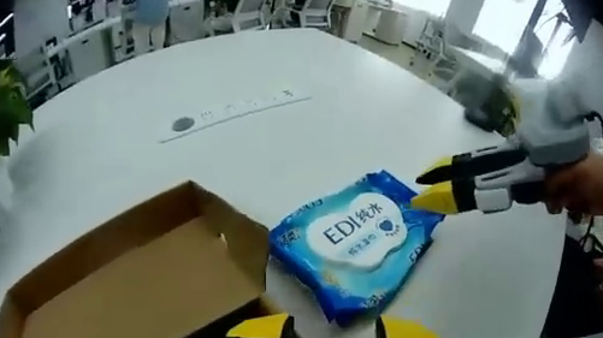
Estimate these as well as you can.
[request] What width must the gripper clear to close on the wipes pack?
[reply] 4.6 inches
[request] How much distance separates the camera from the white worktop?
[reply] 11.8 inches
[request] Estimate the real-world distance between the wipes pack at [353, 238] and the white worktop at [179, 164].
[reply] 10.0 inches
